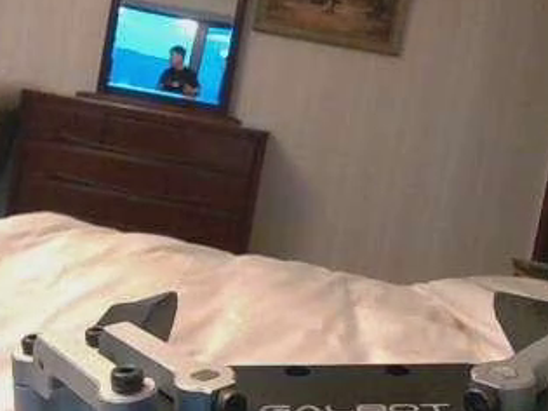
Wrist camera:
Compute the depth of point (x=199, y=232) in camera coordinates.
Answer:
3.20 m.
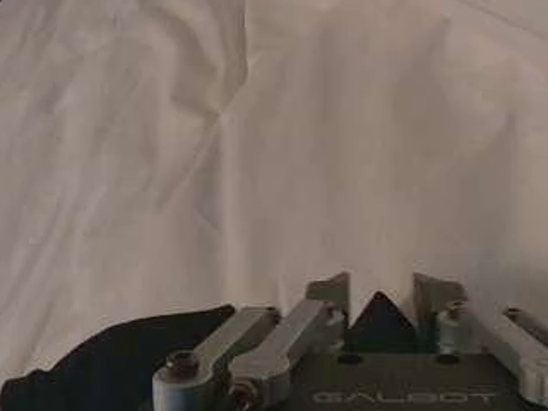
Compute the depth of point (x=43, y=101) in camera coordinates.
Answer:
0.71 m.
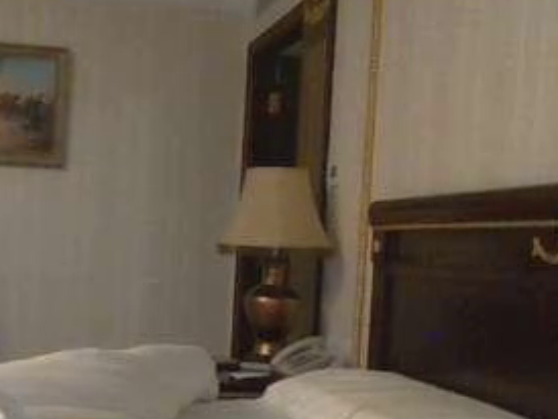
Compute the depth of point (x=400, y=90) in camera coordinates.
Answer:
2.66 m.
